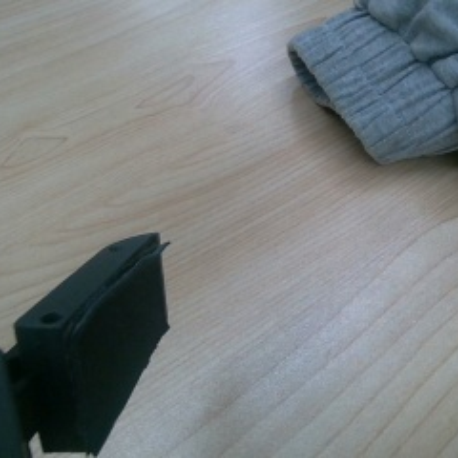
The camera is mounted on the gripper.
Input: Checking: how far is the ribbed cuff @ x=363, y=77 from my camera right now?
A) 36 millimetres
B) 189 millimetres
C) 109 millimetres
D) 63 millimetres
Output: B) 189 millimetres
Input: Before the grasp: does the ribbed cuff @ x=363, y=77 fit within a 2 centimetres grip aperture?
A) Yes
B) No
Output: B) No
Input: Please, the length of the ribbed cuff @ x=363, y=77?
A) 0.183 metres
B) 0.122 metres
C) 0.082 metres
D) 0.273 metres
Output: C) 0.082 metres
